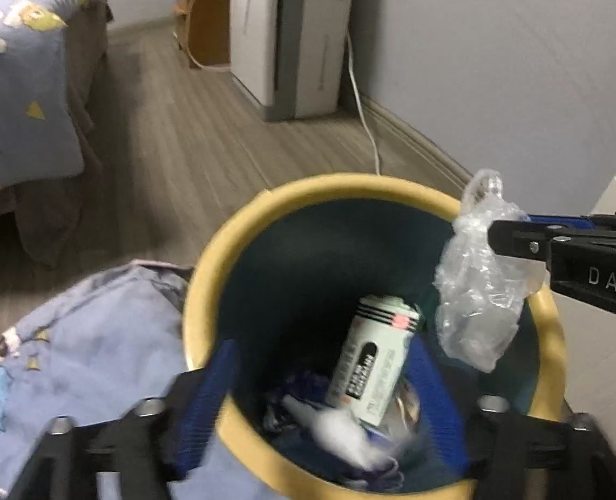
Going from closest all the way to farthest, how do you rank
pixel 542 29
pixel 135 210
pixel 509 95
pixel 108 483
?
pixel 108 483, pixel 542 29, pixel 509 95, pixel 135 210

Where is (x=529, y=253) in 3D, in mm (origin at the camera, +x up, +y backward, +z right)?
(-1, -128, 101)

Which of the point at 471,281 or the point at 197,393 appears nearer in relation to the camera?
the point at 197,393

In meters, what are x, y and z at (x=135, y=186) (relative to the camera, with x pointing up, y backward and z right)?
(0.145, -0.673, -0.393)

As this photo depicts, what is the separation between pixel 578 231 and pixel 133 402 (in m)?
0.241

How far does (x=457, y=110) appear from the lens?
24.64 inches

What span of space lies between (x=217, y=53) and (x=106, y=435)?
1.498 meters

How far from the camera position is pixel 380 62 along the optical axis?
2.565 ft

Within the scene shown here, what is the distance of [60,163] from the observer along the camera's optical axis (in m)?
0.416

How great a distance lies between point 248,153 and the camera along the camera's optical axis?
77.8 cm

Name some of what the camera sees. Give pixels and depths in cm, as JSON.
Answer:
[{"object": "bin", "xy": [215, 279], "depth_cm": 20.1}, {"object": "white bottle", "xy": [377, 360], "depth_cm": 33.1}]

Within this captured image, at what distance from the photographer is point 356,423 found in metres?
0.309

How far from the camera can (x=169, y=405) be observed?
0.075 meters

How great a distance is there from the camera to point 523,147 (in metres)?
0.510

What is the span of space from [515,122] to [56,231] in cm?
92.0

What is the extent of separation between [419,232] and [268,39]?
699mm

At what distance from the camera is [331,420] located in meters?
0.300

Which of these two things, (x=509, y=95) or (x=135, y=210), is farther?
(x=135, y=210)
